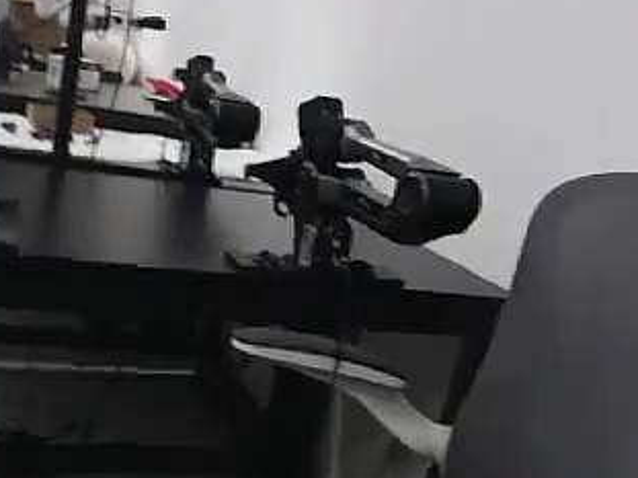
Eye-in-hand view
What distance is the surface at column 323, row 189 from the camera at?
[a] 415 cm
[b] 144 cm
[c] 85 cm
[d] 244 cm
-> [b]
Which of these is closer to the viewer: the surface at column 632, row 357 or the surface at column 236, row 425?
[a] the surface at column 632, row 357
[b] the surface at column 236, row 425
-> [a]
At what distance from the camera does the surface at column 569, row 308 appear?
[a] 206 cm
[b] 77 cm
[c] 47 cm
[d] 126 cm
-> [d]
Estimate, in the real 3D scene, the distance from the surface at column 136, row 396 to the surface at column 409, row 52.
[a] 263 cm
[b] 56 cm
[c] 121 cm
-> [c]
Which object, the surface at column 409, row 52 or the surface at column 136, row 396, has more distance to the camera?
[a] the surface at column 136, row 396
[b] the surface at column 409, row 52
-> [a]
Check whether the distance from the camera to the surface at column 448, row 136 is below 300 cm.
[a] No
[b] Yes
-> [b]
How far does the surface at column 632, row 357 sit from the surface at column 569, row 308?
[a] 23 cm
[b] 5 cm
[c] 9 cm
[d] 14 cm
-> [d]
